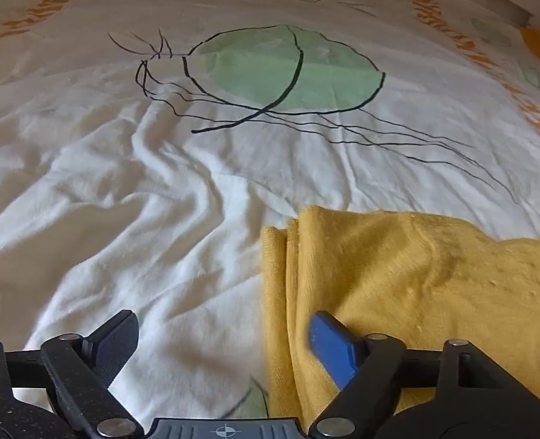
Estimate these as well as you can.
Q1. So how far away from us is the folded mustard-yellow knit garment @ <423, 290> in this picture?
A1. 16.4 cm.

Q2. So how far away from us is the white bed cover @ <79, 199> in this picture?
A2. 19.6 cm.

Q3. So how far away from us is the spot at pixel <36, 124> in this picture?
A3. 24.4 cm.

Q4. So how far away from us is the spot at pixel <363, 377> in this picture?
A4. 8.0 cm.

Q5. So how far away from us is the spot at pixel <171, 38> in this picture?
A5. 42.1 cm.

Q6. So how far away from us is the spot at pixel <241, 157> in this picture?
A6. 26.6 cm.

